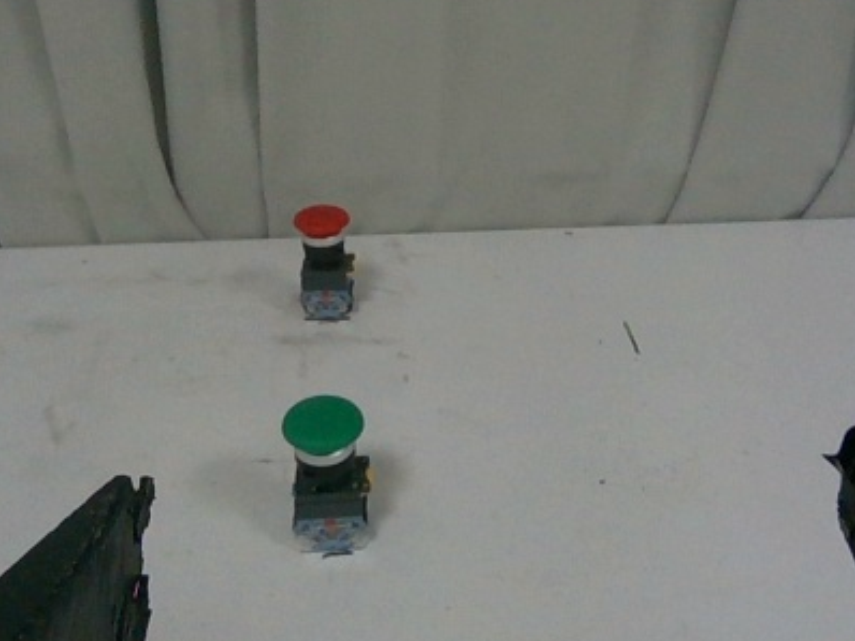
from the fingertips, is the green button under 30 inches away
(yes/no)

Yes.

